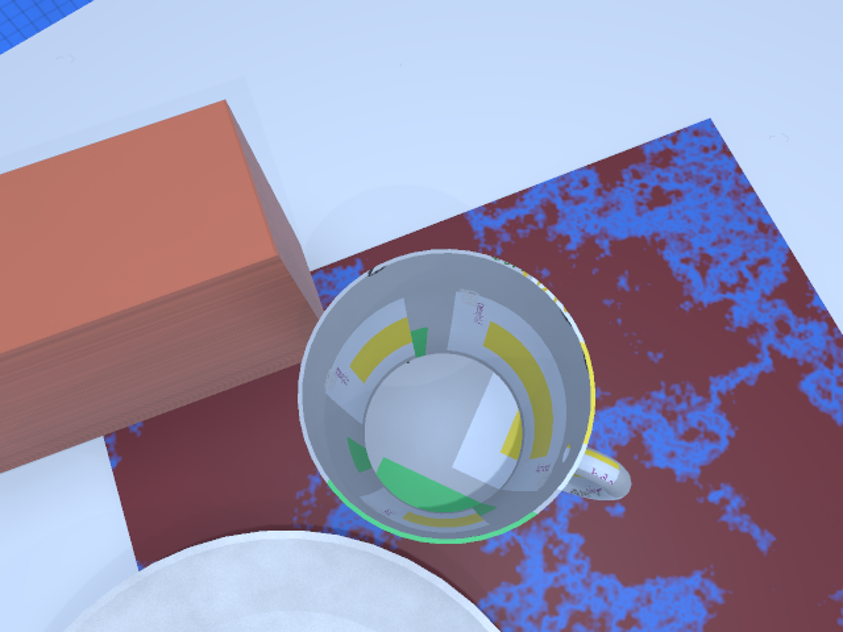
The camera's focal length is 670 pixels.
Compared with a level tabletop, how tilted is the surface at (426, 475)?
Roughly 0 deg.
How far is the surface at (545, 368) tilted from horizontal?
Roughly 87 deg.
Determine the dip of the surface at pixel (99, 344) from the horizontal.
Roughly 90 deg.
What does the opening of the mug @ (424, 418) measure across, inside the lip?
Roughly 9.1cm.
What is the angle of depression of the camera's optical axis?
Roughly 74 deg.
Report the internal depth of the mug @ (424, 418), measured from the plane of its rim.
Roughly 11.7cm.
